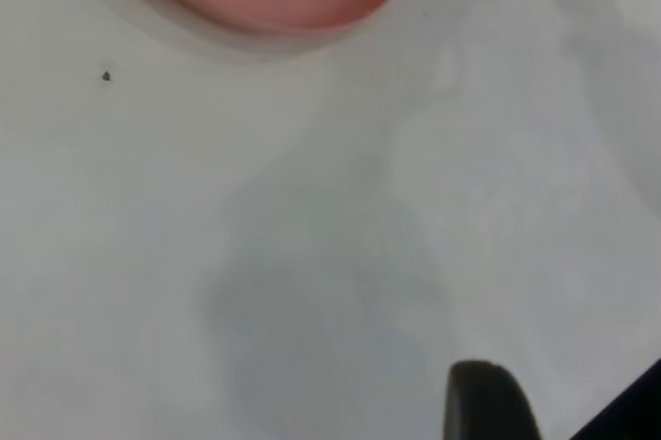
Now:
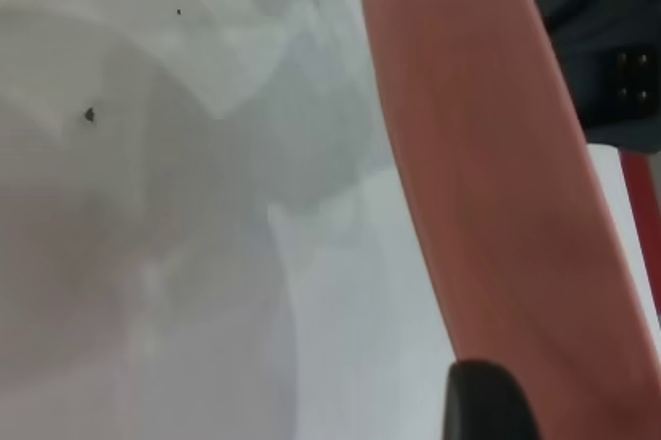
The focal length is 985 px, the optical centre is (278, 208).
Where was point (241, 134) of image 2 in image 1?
[248, 73]
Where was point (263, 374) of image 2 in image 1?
[305, 247]
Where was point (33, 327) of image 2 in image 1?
[98, 239]
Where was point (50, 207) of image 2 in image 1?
[94, 156]
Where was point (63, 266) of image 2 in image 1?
[113, 195]
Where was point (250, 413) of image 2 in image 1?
[298, 277]
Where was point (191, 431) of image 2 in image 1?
[245, 295]
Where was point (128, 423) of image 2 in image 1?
[189, 294]
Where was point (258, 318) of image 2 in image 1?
[292, 207]
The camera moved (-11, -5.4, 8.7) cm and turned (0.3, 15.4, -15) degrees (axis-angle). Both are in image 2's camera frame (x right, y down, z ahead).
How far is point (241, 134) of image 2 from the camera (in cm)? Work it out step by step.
Match in image 1: (248, 73)
Lens distortion: small
With the camera's turn undone = (248, 73) rotated by (-0.3, -15.4, 15) degrees = (15, 34)
Disparity in x = 15 − 241 = -226 px
Pixels from centre = 15 − 278 = -263 px
Depth = (focal length × move right − pixels from centre × move ahead) ÷ disparity = (985 × (-11) − (-263) × 8.7) ÷ (-226) = (-10835 − (-2288.1)) ÷ (-226) = -8546.9 ÷ (-226) = 37.8 cm
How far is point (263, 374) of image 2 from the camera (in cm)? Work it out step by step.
Match in image 1: (305, 247)
Lens distortion: small
With the camera's turn undone = (305, 247) rotated by (-0.3, -15.4, 15) degrees = (26, 224)
Disparity in x = 26 − 263 = -237 px
Pixels from centre = 26 − 278 = -252 px
Depth = (focal length × move right − pixels from centre × move ahead) ÷ disparity = (985 × (-11) − (-252) × 8.7) ÷ (-237) = (-10835 − (-2192.4)) ÷ (-237) = -8642.6 ÷ (-237) = 36.5 cm
